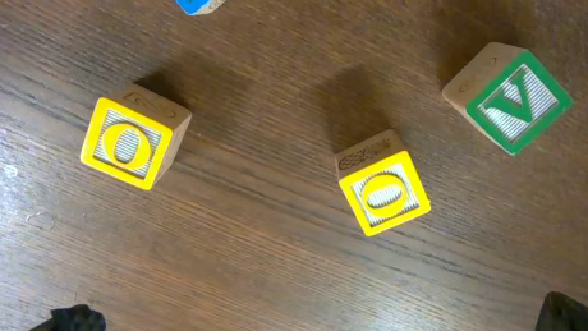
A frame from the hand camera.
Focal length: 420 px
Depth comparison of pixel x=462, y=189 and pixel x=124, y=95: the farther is pixel x=462, y=189.
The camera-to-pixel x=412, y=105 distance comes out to 7.3 inches.
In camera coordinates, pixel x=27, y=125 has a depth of 7.8 inches.
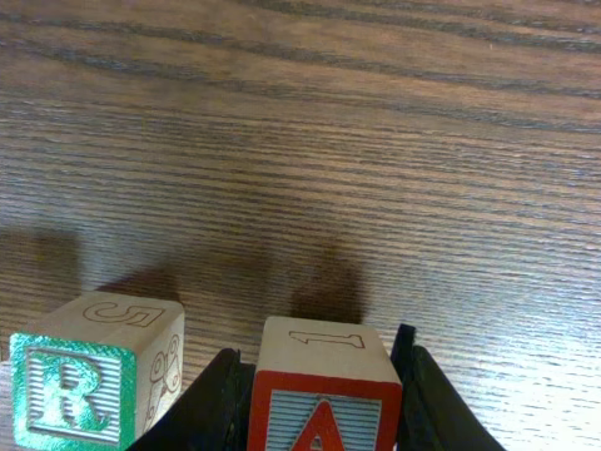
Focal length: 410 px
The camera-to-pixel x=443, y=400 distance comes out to 2.7 inches.
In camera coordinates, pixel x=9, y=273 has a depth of 4.9 inches.
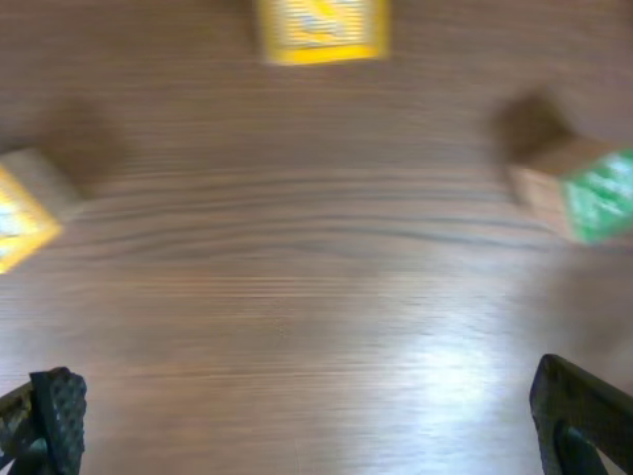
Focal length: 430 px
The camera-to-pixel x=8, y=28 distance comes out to 5.6 inches.
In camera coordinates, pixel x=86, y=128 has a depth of 6.2 inches.
